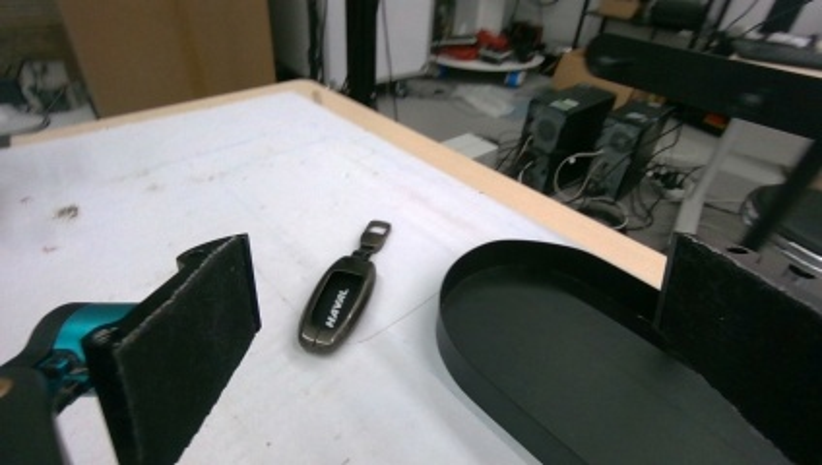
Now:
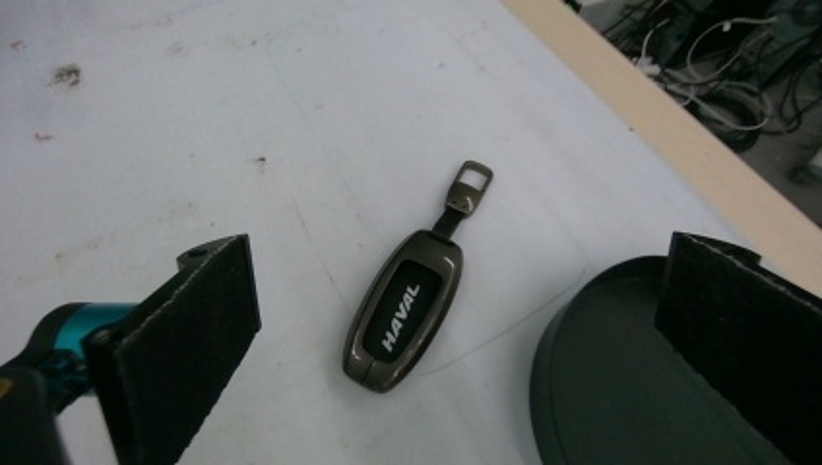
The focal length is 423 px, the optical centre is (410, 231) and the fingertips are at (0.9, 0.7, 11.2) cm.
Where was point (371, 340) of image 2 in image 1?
[316, 320]
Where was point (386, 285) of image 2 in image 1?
[323, 287]
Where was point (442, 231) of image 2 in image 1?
[359, 255]
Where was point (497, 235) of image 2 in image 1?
[399, 258]
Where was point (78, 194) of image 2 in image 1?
[81, 278]
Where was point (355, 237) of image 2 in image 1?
[298, 273]
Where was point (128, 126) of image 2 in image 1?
[119, 234]
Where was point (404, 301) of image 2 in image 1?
[338, 298]
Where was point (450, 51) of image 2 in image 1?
[352, 167]
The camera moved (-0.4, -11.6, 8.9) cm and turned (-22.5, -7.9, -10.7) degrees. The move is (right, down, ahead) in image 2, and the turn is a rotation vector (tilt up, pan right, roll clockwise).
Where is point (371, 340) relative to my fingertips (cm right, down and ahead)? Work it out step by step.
Match in image 1: (316, 320)
Lens distortion: small
With the camera's turn undone = (316, 320) rotated by (22.5, 7.9, 10.7) degrees = (377, 139)
Disparity in y = 139 - 340 = -201 px
Pixels from centre = 139 - 231 = -92 px
Depth = (focal length · move down - pixels from centre · move ahead) / disparity = (423 · (-11.6) - (-92) · 8.9) / (-201) = (-4906.8 - (-818.8)) / (-201) = -4088 / (-201) = 20.3 cm
Right of the camera = (x - centre x) · depth / focal length = (371 - 410) · 20.3 / 423 = -1.9 cm
Down from the camera = (y - centre y) · depth / focal length = (340 - 231) · 20.3 / 423 = 5.2 cm
From the fingertips = (right, down, depth) - fingertips = (-1.9, 5.2, 20.3) - (0.9, 0.7, 11.2) = (-2.8, 4.5, 9.1) cm
Between the fingers? no
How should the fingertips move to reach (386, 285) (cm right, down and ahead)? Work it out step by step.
Match in image 1: (323, 287)
Lens distortion: small
With the camera's turn undone = (323, 287) rotated by (22.5, 7.9, 10.7) degrees = (388, 107)
Disparity in y = 107 - 285 = -178 px
Pixels from centre = 107 - 231 = -124 px
Depth = (focal length · move down - pixels from centre · move ahead) / disparity = (423 · (-11.6) - (-124) · 8.9) / (-178) = (-4906.8 - (-1103.6)) / (-178) = -3803.2 / (-178) = 21.4 cm
Right of the camera = (x - centre x) · depth / focal length = (386 - 410) · 21.4 / 423 = -1.2 cm
Down from the camera = (y - centre y) · depth / focal length = (285 - 231) · 21.4 / 423 = 2.7 cm
From the fingertips = (right, down, depth) - fingertips = (-1.2, 2.7, 21.4) - (0.9, 0.7, 11.2) = (-2.1, 2.0, 10.2) cm
Between the fingers? no
